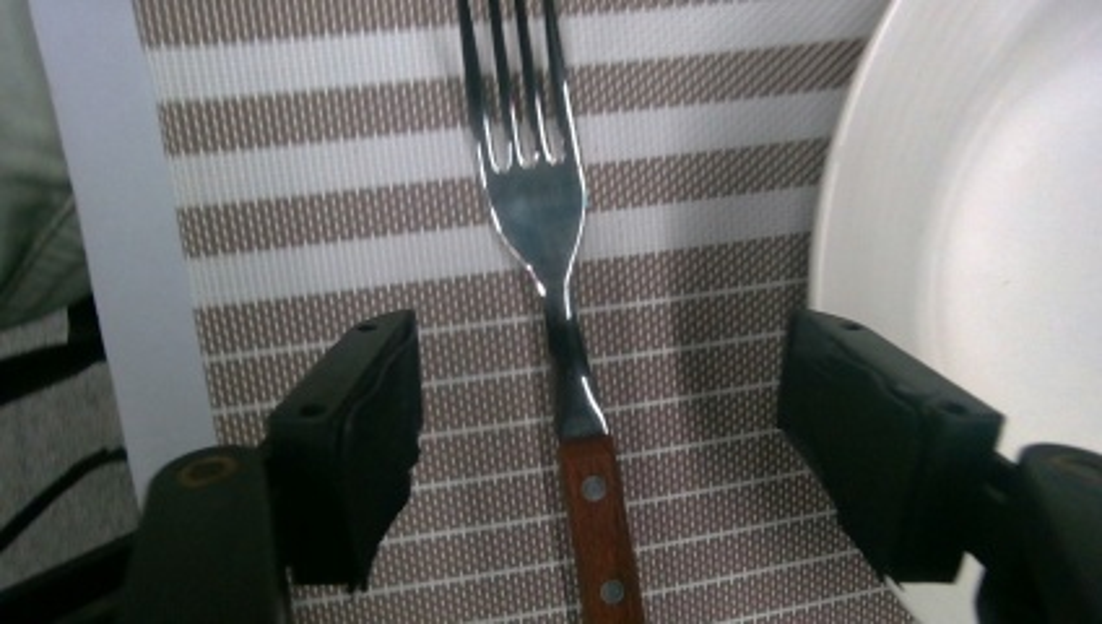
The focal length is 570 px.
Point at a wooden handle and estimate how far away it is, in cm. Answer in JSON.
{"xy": [601, 552], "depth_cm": 13.3}
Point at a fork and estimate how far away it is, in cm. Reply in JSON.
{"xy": [534, 183], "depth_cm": 13.1}
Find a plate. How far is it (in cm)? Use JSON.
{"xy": [957, 237], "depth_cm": 14.0}
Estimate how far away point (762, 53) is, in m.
0.136
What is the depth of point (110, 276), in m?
0.124
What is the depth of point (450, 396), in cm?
13.6
